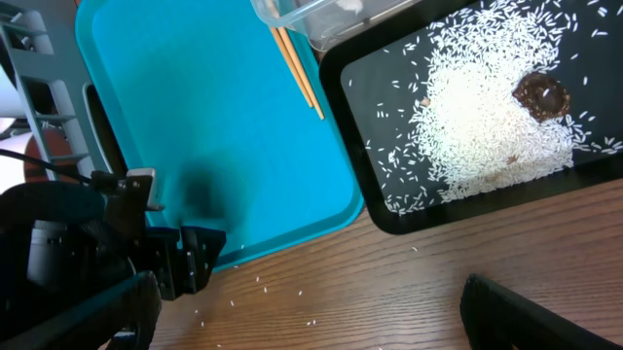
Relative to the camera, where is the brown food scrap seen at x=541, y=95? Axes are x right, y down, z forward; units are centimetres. [19.1, -6.4, 25.6]
